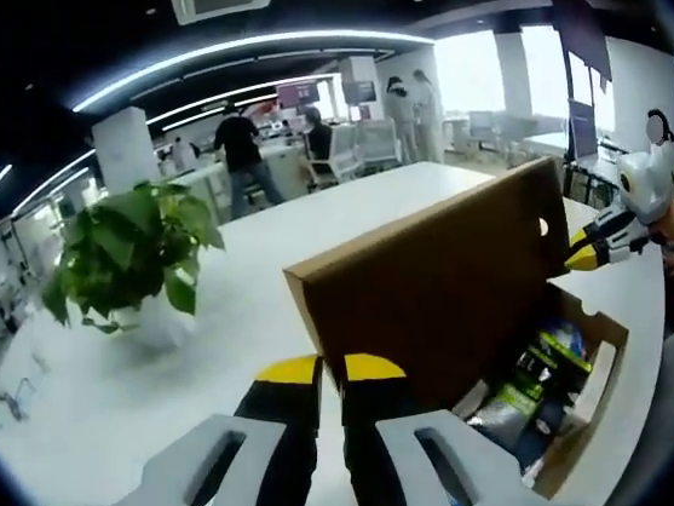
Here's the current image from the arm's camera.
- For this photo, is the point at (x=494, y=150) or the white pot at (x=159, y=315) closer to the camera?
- The white pot at (x=159, y=315) is in front.
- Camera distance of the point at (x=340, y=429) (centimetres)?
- I'd say 24.9 cm.
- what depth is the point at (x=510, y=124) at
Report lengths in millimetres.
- Estimated at 3254 mm.
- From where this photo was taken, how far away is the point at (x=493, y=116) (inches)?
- Maybe 136.1 in.
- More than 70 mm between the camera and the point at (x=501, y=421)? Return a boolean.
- true
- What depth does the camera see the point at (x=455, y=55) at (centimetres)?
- Roughly 373.3 cm from the viewpoint.
